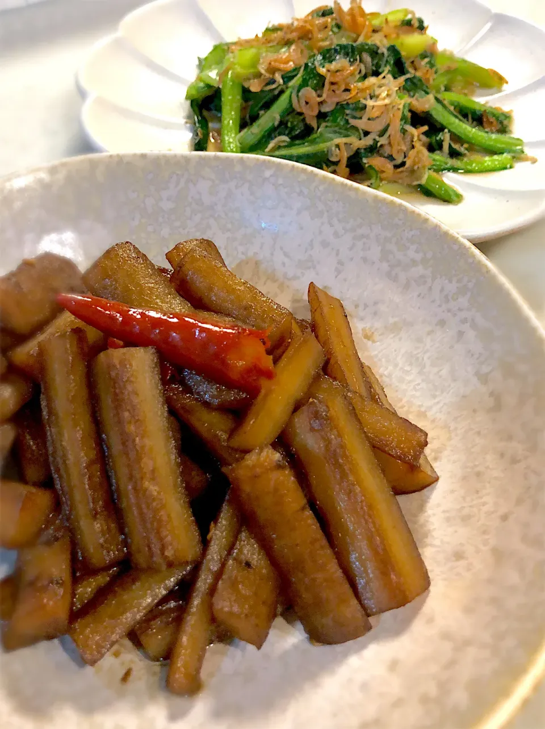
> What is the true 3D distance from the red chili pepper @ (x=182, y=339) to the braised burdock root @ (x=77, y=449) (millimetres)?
29
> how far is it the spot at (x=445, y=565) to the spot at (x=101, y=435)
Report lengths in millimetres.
74
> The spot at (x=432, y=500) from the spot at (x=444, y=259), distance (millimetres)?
60
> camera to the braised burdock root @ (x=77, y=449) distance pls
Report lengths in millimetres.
151
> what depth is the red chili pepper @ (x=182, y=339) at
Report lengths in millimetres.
154
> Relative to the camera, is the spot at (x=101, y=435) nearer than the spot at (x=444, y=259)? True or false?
True
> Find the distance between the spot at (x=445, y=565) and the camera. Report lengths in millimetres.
160
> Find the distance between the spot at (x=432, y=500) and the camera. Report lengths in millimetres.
170
